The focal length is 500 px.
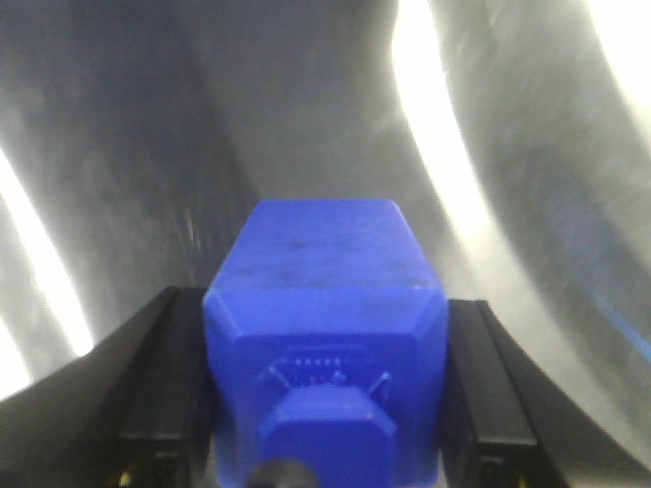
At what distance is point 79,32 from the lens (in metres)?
0.296

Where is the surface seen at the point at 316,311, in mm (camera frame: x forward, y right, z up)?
(83, 1, -15)

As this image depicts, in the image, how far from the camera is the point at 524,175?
0.319 meters

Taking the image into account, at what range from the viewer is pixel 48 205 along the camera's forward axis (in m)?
0.270

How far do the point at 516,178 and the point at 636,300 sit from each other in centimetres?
10.2

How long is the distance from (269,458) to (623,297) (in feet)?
0.976

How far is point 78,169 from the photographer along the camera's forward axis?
27.6 centimetres

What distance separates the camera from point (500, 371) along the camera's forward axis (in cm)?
8.2

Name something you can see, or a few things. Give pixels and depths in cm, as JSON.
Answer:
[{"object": "worktop", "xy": [305, 101], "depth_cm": 30.8}]

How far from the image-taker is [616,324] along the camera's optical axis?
11.73 inches

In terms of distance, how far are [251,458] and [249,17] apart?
29.1 cm

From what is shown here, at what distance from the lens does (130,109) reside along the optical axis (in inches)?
11.31

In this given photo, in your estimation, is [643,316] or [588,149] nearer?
[643,316]

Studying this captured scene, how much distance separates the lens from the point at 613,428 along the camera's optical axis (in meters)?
0.277

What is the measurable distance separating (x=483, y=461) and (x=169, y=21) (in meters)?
0.307

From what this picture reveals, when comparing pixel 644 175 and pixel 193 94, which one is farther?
pixel 644 175

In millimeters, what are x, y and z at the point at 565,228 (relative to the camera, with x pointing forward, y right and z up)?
(312, 157, -4)

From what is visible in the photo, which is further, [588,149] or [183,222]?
[588,149]
